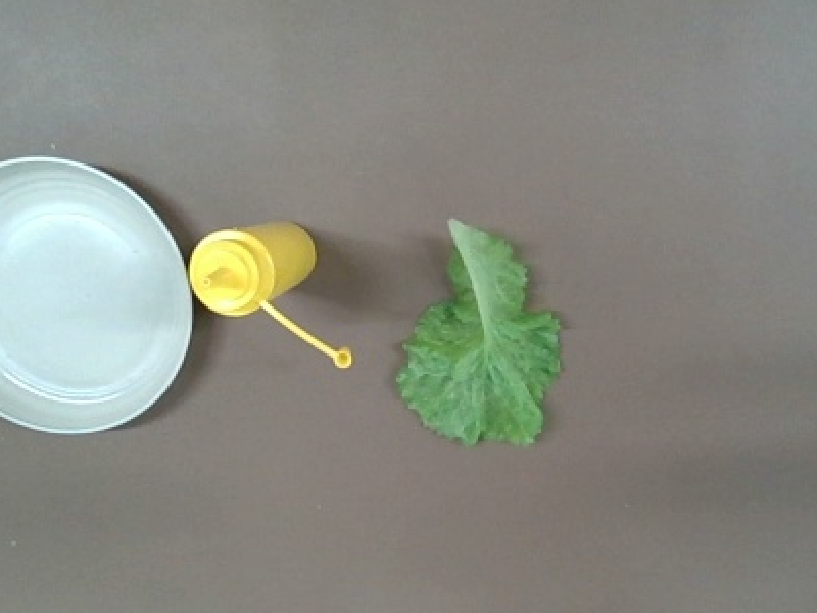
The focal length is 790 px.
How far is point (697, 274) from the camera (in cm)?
56.6
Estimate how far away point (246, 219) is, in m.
0.566
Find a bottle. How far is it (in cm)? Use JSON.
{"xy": [252, 264], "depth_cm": 42.3}
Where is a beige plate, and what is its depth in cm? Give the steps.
Location: (56, 295)
Edge pixels: (54, 158), (54, 432)
Apparent size = 432 − 158 = 274 px
True size ≈ 19.8 cm
Distance from the camera = focal length × true size ÷ apparent size = 790 × 19.8 ÷ 274 = 57.1 cm
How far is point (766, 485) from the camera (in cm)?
59.9
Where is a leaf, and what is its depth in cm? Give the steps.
Location: (483, 346)
Edge pixels: (453, 438), (520, 261)
Apparent size = √((520 − 453)² + (438 − 261)²) = 189 px
True size ≈ 13.9 cm
Distance from the camera = focal length × true size ÷ apparent size = 790 × 13.9 ÷ 189 = 58.1 cm
